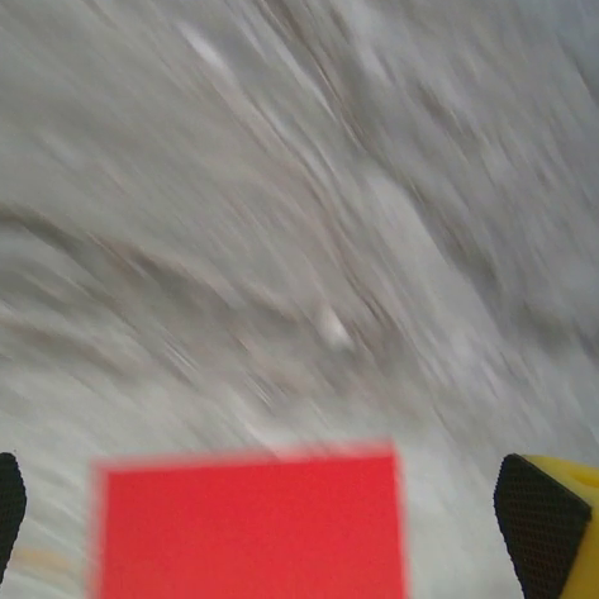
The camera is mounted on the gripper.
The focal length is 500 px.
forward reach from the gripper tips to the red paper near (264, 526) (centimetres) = 10.5
